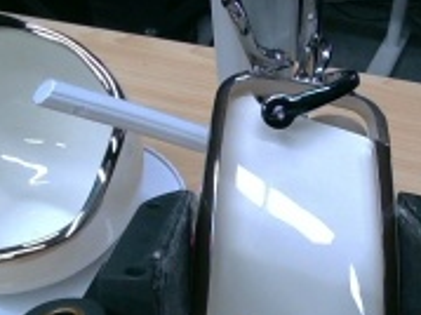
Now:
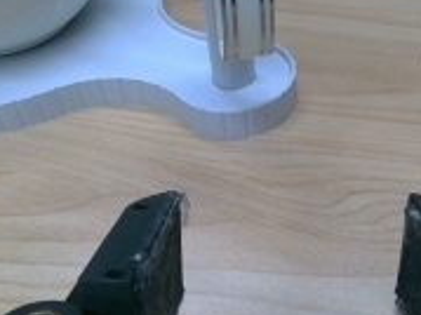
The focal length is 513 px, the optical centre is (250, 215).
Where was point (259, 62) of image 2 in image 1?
out of view
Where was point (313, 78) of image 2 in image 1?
out of view
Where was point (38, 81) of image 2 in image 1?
out of view
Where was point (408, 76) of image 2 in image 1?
out of view
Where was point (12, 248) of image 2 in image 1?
out of view
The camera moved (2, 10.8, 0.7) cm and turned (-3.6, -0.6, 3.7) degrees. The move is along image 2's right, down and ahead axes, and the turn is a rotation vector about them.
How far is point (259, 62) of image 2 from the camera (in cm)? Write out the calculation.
In image 1: out of view, so can't triangulate
Estimated depth ≈ 24.4 cm
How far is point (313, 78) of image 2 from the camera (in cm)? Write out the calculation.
In image 1: out of view, so can't triangulate
Estimated depth ≈ 25.2 cm
